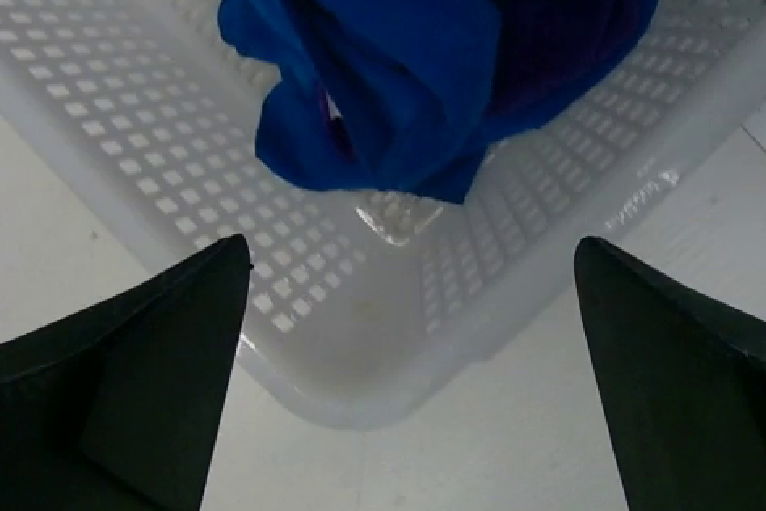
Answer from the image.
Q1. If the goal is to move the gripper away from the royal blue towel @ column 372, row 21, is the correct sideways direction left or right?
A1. Right

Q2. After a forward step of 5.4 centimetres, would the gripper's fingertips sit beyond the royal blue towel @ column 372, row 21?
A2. Nope

